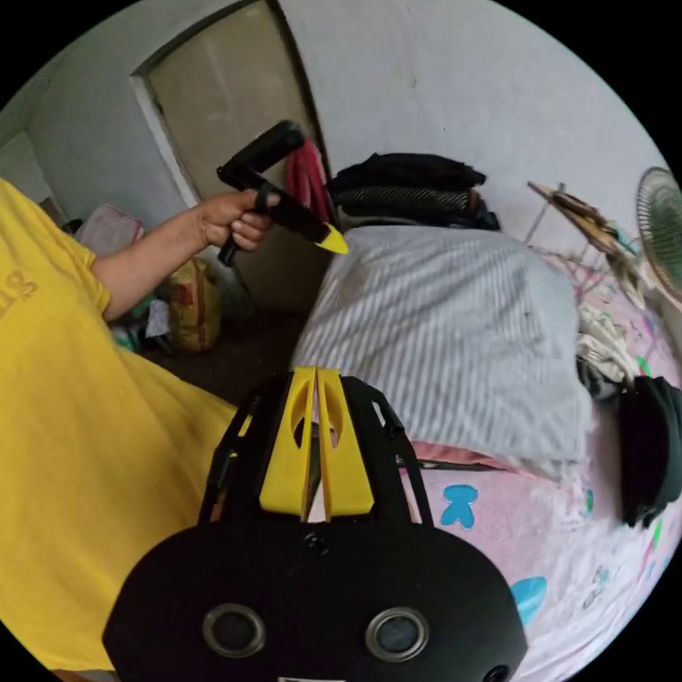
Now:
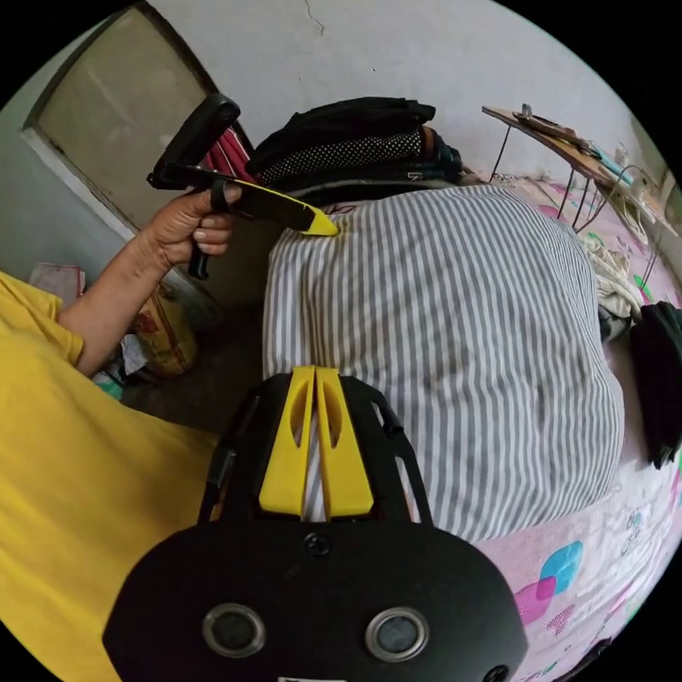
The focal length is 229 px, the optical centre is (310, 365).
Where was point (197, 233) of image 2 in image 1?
moved
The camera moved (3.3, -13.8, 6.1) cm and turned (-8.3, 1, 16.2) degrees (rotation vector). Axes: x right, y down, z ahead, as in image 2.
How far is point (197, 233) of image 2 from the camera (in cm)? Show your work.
Match in image 1: it moved, so can't triangulate
Depth ≈ 20.7 cm
